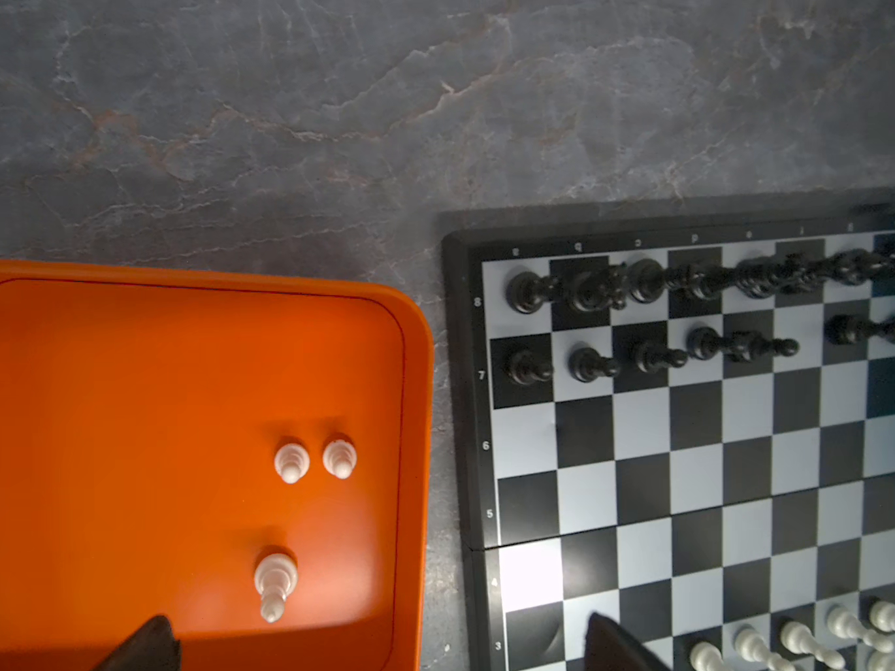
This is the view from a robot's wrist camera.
If you faced the camera, which of your ears, left or right, would be farther from the black pawn at 589,364?
A: right
B: left

A

I want to add a text label beside the black pawn at 589,364 on its side away from the gripper. Should it go to the left or right of the black pawn at 589,364?
A: right
B: left

A

If I flick the board at 698,500 sideways toward whichever left-or-right border of the image is farthest, does it go right or left?
A: left
B: right

A

